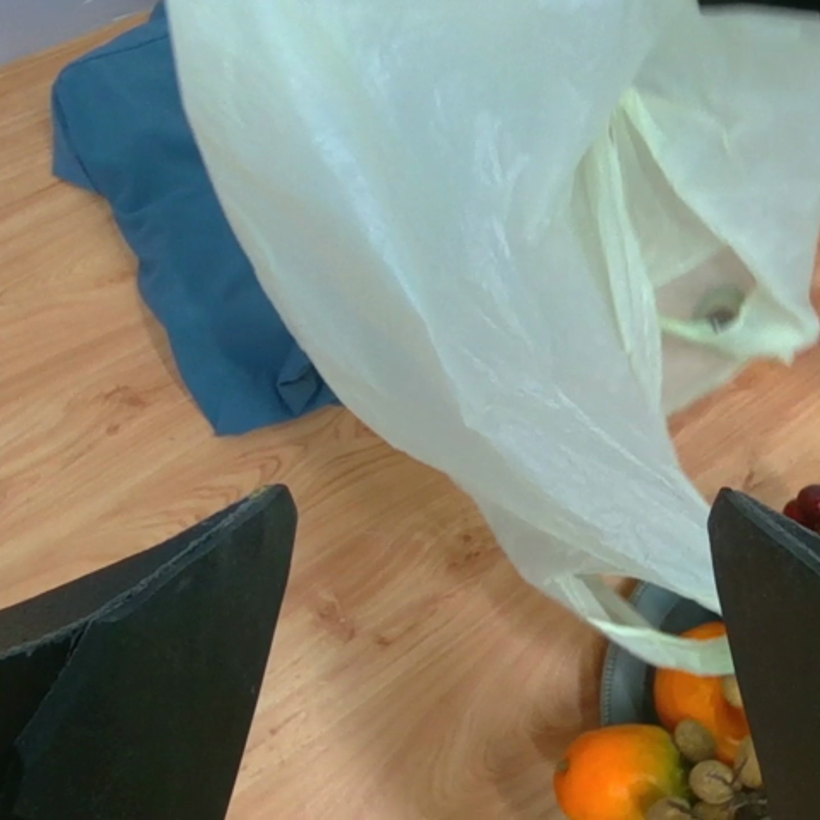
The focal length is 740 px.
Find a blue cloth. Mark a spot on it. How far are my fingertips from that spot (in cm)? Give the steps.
Where the fingertips would meet: at (501, 508), depth ≈ 14.9 cm
Blue cloth: at (128, 154), depth ≈ 43.3 cm
Ahead = object depth − fingertip depth = 43.3 − 14.9 = 28.4 cm
Right of the fingertips ≈ -22.3 cm
Down from the fingertips ≈ -17.3 cm
Distance = √(ahead² + right² + down²) = √(28.4² + (-22.3)² + (-17.3)²) = 40.0 cm
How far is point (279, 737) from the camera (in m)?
0.411
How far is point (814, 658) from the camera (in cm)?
10.1
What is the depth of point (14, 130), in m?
0.467
